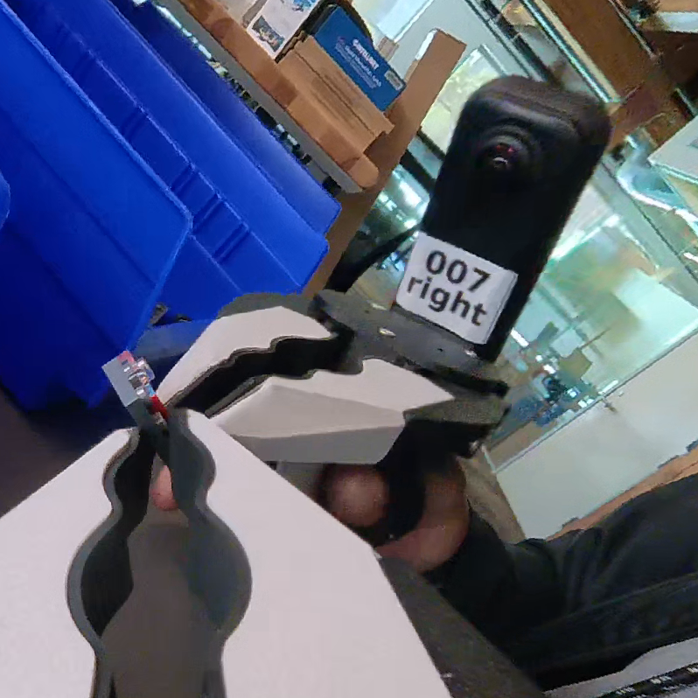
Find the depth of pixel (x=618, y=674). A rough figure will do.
That's 0.29 m.
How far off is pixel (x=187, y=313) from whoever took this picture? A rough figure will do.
Close to 0.44 m.
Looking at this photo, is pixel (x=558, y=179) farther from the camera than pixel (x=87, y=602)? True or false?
True
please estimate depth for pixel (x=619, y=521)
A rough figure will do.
Somewhere near 0.39 m.
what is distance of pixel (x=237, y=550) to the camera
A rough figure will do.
That's 0.09 m.
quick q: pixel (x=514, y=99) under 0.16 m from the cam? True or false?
False
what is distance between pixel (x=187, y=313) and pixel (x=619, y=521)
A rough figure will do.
~0.26 m
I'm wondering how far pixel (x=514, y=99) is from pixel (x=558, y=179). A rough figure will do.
Approximately 0.03 m.
